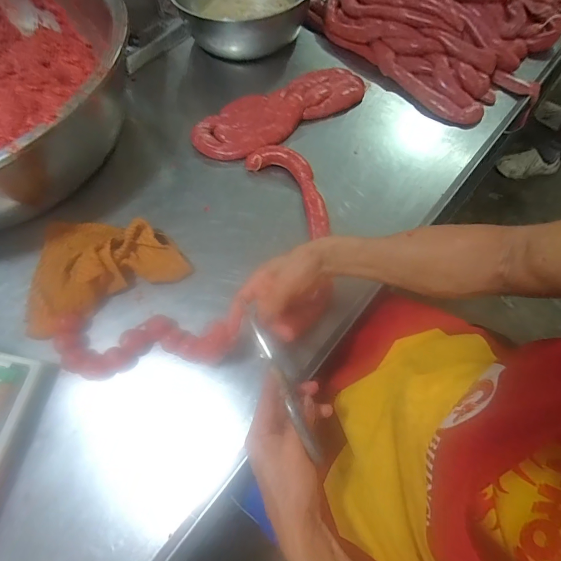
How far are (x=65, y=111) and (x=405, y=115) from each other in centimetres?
61.9

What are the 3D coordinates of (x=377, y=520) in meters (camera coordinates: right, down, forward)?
(0.109, 0.269, 0.390)

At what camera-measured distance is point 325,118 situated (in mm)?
717

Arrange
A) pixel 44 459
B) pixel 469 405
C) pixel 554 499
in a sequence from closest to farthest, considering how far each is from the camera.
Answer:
pixel 554 499 → pixel 469 405 → pixel 44 459

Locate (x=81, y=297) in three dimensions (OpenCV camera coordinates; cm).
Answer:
(-30.6, 2.7, 53.4)

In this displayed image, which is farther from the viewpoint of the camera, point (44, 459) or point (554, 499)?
point (44, 459)

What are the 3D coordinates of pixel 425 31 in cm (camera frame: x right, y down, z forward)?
(30.0, -51.6, 72.0)

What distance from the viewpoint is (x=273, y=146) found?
25.47 inches

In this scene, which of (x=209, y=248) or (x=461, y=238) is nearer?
(x=461, y=238)

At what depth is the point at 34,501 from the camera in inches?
17.55

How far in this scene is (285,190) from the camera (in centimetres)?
63.7

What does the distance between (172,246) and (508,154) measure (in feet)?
5.486

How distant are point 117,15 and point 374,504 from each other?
32.56 inches

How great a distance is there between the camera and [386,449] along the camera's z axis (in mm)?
423

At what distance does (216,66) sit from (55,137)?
43.6 centimetres

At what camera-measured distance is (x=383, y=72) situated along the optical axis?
29.97 inches

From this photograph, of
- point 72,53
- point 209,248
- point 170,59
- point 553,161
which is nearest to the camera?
point 209,248

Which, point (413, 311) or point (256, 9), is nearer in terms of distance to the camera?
point (413, 311)

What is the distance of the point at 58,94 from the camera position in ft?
1.954

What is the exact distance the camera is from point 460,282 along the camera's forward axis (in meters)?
0.417

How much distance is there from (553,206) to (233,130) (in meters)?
1.747

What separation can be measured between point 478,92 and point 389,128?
0.203 meters

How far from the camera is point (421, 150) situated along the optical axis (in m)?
0.681
